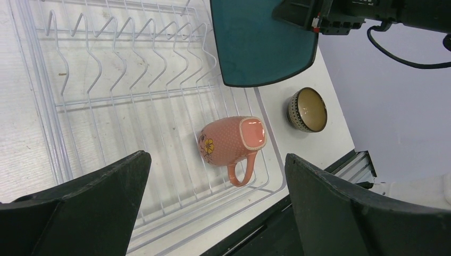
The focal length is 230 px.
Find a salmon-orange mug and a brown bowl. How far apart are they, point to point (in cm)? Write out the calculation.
Salmon-orange mug: at (232, 137), depth ≈ 33.7 cm
Brown bowl: at (306, 111), depth ≈ 56.8 cm
Gap in the image plane ≈ 19.8 cm
Depth gap = 56.8 - 33.7 = 23.1 cm
Distance = √(gap in the image plane² + depth gap²) = √(19.8² + 23.1²) = 30.4 cm
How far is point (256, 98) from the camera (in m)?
0.543
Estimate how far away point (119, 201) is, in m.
0.109
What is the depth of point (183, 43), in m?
0.461
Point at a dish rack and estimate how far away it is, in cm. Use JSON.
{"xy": [130, 92], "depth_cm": 38.1}
